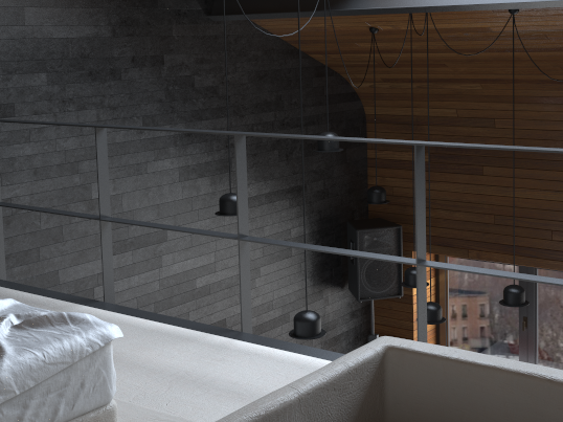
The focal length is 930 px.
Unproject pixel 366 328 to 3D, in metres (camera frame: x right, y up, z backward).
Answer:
(0.87, -1.18, -9.48)

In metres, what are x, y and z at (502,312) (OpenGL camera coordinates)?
(2.17, -0.99, -9.10)

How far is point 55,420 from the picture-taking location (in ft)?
7.34

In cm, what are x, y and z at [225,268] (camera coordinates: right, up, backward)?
(-45, -47, -769)

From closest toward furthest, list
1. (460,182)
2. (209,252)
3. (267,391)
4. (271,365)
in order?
(267,391)
(271,365)
(209,252)
(460,182)

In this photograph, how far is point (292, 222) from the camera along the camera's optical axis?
329 inches

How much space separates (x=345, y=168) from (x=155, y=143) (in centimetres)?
254

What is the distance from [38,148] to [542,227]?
4.44m

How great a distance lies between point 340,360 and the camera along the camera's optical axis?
218cm

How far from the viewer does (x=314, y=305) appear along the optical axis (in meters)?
8.72

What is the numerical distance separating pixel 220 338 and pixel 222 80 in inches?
143

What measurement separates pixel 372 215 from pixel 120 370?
18.7 feet

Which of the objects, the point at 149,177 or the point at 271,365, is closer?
the point at 271,365

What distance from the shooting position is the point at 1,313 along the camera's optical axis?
8.14 feet

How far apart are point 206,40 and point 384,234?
8.50ft

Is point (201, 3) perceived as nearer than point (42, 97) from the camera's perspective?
No

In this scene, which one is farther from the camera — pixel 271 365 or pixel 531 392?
pixel 271 365

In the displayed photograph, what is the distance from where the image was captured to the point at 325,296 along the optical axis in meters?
8.86

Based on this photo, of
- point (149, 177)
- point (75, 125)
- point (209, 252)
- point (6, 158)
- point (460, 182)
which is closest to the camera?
point (75, 125)

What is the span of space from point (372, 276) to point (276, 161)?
1483 millimetres

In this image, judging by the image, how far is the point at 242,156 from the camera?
4.19 m

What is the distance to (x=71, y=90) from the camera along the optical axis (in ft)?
20.6

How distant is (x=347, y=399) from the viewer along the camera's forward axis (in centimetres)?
215
